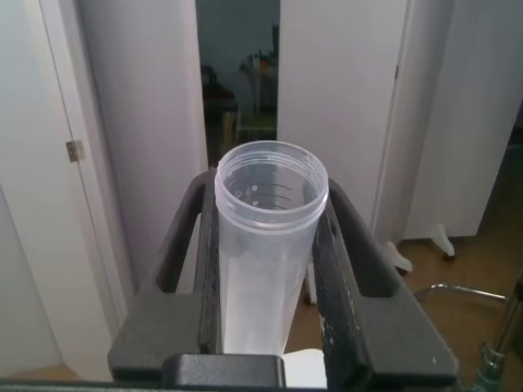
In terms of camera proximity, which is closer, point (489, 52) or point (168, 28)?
point (168, 28)

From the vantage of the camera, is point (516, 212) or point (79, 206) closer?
point (79, 206)

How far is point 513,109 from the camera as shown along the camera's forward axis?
61.45 inches

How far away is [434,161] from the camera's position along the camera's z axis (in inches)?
65.95

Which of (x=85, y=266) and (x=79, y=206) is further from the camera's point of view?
(x=85, y=266)

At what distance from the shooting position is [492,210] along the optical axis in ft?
7.12

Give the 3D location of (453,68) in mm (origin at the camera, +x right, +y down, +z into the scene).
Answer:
(768, -513, 1479)

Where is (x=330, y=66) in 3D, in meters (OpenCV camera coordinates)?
(0.220, -0.419, 1.163)

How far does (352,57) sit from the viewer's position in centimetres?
115.2

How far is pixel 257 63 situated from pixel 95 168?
2484mm

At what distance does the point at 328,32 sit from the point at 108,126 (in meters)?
0.72

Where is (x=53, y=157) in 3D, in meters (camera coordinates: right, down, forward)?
(-0.445, -0.083, 0.723)

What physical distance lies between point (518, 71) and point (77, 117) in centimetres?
164.7

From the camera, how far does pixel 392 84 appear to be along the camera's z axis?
1195 millimetres

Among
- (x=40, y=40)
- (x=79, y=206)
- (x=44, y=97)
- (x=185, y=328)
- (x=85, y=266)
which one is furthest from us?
(x=85, y=266)

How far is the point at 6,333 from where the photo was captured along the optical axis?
1101 millimetres

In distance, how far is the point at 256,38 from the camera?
9.466 ft

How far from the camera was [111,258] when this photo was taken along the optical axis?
0.82 metres

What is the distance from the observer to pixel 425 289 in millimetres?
1529

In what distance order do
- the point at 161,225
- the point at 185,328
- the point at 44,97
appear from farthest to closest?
1. the point at 161,225
2. the point at 44,97
3. the point at 185,328

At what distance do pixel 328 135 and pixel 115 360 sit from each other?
1265 millimetres

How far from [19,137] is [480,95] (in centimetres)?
167.8

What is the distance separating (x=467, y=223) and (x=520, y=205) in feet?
2.11
